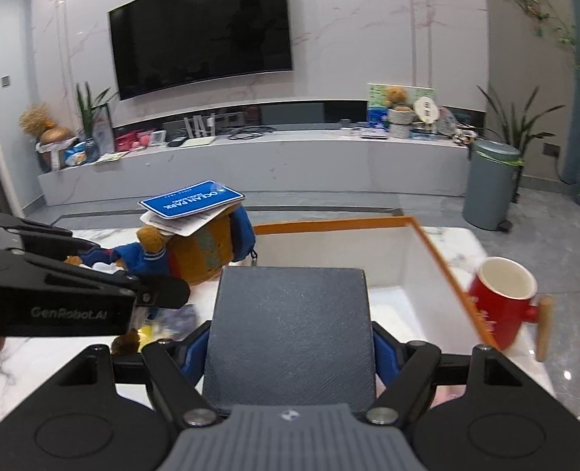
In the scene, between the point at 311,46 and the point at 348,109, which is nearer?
the point at 311,46

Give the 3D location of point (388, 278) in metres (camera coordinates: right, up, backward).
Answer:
(0.140, -0.060, -0.422)

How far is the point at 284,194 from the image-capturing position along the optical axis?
1.738 m

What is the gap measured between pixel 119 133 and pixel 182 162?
2.478 feet

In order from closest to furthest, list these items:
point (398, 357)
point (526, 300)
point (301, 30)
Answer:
point (398, 357), point (526, 300), point (301, 30)

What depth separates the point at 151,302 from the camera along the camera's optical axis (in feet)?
0.471

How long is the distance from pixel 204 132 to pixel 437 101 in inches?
57.08

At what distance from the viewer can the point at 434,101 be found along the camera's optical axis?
5.202 feet

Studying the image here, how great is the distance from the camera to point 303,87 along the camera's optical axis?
1.689 metres

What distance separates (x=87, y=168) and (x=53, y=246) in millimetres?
2261

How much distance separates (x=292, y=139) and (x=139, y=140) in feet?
3.815

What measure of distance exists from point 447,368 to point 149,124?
90.88 inches

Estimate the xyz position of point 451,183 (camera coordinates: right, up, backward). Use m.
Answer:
(0.911, 0.306, -1.574)

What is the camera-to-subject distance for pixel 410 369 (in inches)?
3.05

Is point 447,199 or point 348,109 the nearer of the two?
point 447,199

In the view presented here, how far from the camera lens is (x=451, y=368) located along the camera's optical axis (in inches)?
3.17

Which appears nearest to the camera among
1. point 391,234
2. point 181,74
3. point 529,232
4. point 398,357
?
point 398,357

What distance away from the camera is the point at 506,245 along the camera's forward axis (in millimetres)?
1182

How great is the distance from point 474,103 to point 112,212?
2.399m

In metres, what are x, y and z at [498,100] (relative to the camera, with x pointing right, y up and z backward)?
(1.271, 0.860, -1.461)

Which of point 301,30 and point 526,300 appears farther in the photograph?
point 301,30

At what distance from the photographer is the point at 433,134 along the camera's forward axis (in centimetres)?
157.7

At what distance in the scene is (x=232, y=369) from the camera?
0.108 meters
